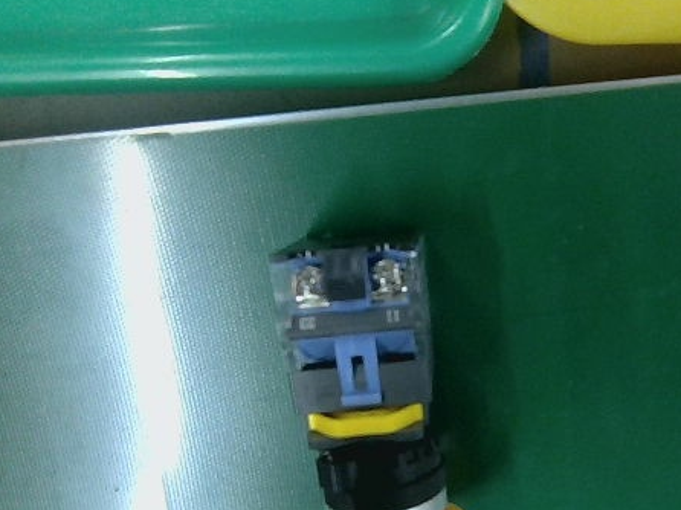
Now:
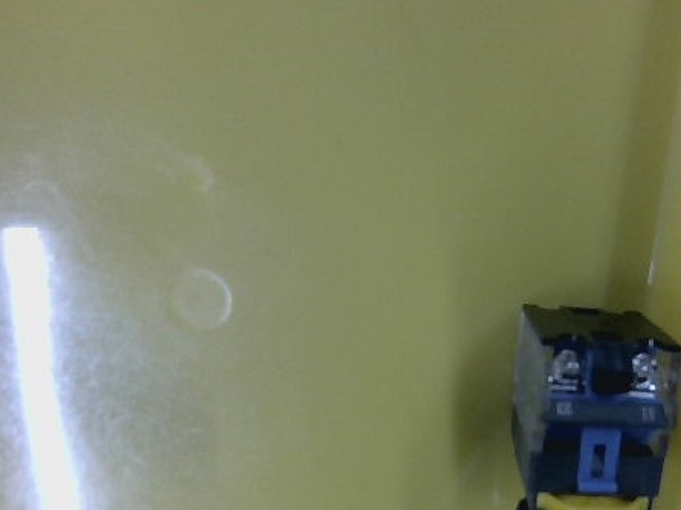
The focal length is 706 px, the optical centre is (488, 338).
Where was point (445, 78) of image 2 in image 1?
out of view
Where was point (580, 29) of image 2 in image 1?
out of view
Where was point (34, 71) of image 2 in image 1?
out of view
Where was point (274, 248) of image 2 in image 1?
out of view
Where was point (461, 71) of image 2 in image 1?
out of view
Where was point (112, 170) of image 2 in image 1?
out of view
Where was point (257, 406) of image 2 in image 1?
out of view
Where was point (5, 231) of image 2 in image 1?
out of view
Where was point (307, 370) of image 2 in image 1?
out of view
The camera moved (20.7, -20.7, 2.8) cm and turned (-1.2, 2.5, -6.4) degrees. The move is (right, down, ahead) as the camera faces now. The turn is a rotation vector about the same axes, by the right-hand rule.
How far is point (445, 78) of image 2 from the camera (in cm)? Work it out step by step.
In image 1: out of view, so can't triangulate
Depth: about 15.9 cm
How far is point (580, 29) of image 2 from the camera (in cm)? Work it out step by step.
In image 1: out of view, so can't triangulate
Depth: about 15.7 cm
